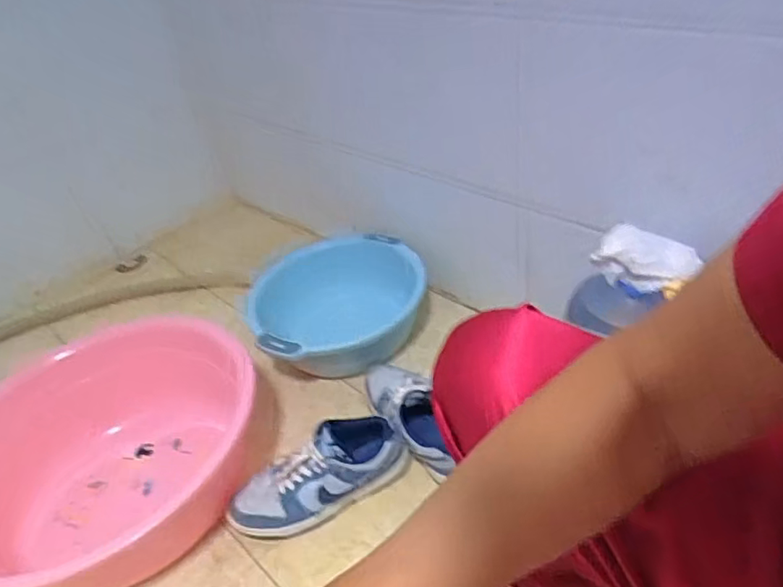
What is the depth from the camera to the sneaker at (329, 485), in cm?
83.8
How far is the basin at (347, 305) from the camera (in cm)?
111.8
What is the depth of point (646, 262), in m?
0.661
